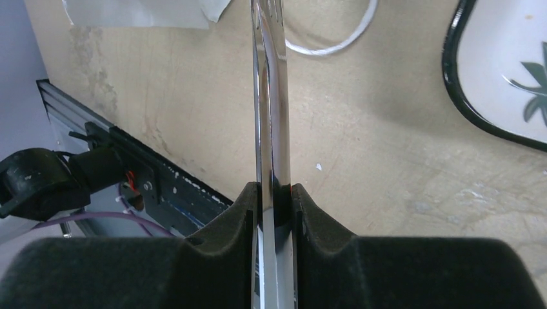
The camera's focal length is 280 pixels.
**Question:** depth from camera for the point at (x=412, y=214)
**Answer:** 20.1 centimetres.

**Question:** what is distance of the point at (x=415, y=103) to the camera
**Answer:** 17.2 centimetres.

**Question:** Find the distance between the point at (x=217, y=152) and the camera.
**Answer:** 30.8 centimetres.

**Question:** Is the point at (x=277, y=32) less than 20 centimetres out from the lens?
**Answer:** Yes.

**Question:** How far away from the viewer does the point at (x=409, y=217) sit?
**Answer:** 20.3 centimetres.

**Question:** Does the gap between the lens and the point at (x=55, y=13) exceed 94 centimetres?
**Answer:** No.

